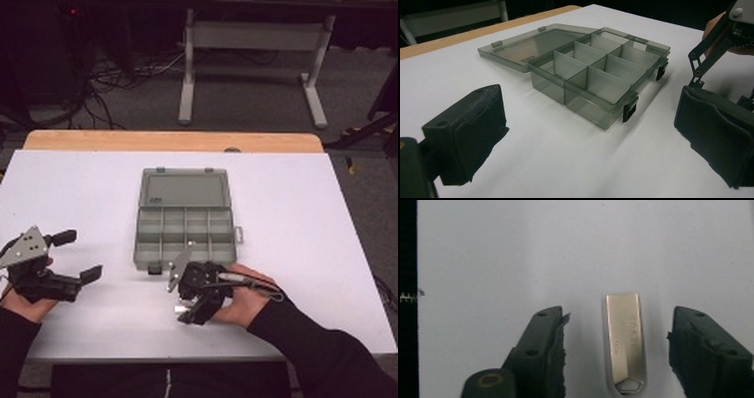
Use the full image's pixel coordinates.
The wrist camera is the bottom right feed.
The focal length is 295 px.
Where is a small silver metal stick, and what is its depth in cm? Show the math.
Position in the image: (624, 344)
Opposite edges: (624, 293), (628, 394)
Size in the image = sqrt((628 - 624)^2 + (394 - 293)^2) = 101 px
True size ≈ 3.8 cm
Depth = focal length * true size / size in the image = 295 * 3.8 / 101 = 11.1 cm
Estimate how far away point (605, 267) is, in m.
0.117
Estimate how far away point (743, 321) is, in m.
0.113
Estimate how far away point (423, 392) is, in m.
0.116
